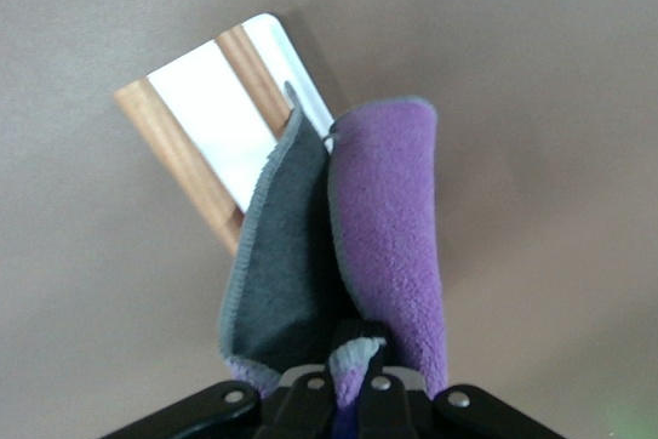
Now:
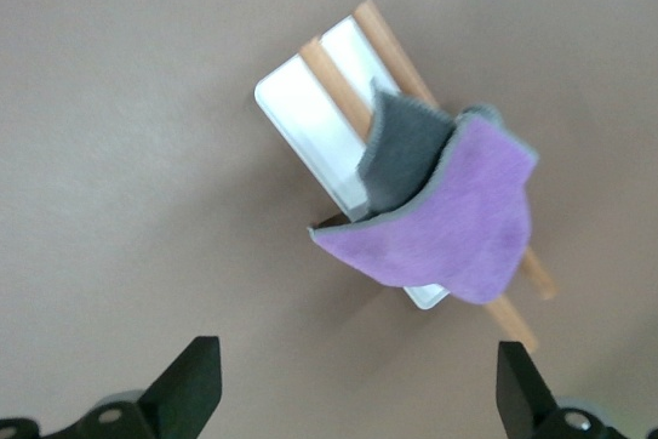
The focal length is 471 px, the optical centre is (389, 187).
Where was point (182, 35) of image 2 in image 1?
[30, 10]
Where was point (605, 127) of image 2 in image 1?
[553, 177]
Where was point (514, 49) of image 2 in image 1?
[461, 77]
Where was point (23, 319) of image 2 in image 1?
out of view
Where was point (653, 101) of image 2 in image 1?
[614, 153]
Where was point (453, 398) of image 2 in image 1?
out of view
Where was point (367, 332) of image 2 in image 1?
hidden
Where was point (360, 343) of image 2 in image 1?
hidden
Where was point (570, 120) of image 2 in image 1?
[514, 165]
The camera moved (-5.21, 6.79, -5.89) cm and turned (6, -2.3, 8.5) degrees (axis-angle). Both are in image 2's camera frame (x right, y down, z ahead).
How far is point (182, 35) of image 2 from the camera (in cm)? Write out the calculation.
Match in image 1: (30, 10)
Lens distortion: small
Without the rotation = (30, 10) rotated by (-6, 2.3, -8.5) degrees = (51, 118)
Disparity in x = 51 - 182 = -131 px
Pixels from centre = 51 - 389 = -338 px
Depth = (focal length * move right - pixels from centre * move ahead) / disparity = (471 * (-5.21) - (-338) * (-5.89)) / (-131) = (-2453.91 - 1990.82) / (-131) = -4444.73 / (-131) = 33.9 cm
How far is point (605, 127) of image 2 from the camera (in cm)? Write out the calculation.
Match in image 1: (553, 177)
Lens distortion: small
Without the rotation = (553, 177) rotated by (-6, 2.3, -8.5) degrees = (575, 200)
Disparity in y = 200 - 127 = 73 px
Pixels from centre = 200 - 187 = 13 px
Depth = (focal length * move down - pixels from centre * move ahead) / disparity = (471 * 6.79 - 13 * (-5.89)) / 73 = (3198.09 - (-76.57)) / 73 = 3274.66 / 73 = 44.9 cm
